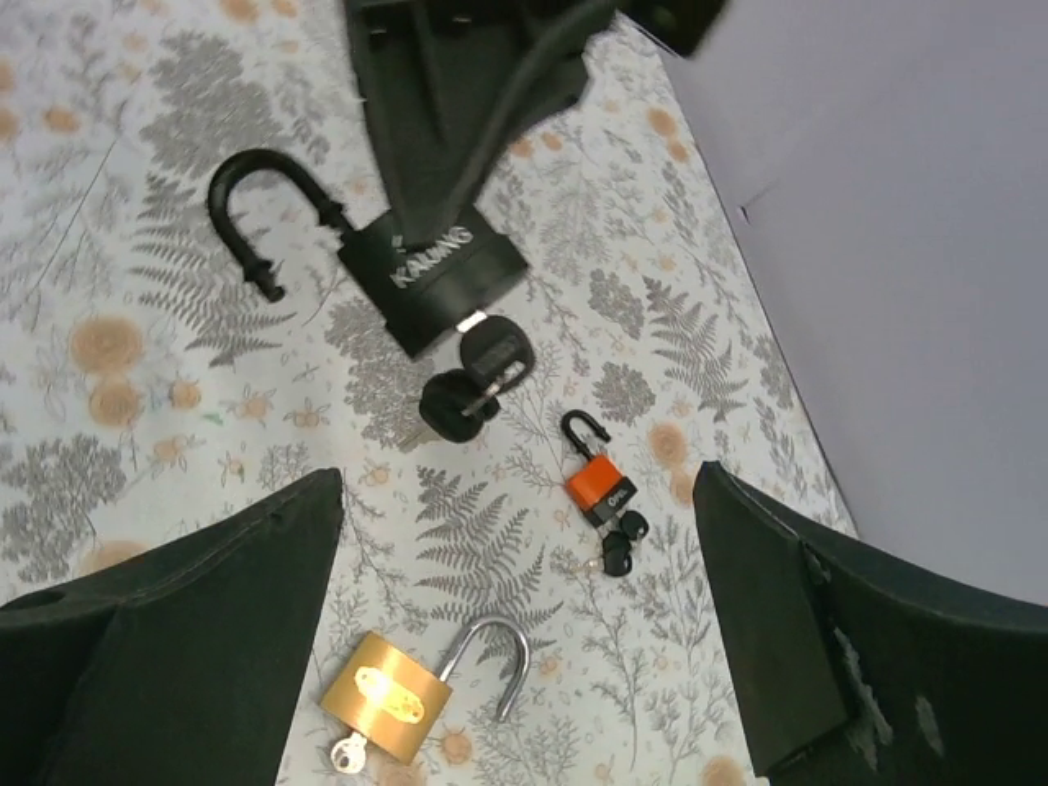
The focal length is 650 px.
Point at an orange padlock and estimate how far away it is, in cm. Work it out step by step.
Location: (598, 487)
Opposite edges: (563, 414), (616, 516)
Apparent size = √((616 - 563)² + (516 - 414)²) = 115 px
Physical size ≈ 9.2 cm
Distance = focal length · physical size / apparent size = 650 · 9.2 / 115 = 52.0 cm
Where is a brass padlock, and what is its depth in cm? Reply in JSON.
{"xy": [383, 695], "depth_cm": 38.5}
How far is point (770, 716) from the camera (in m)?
0.105
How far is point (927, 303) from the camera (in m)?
0.554
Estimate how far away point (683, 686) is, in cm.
48.5
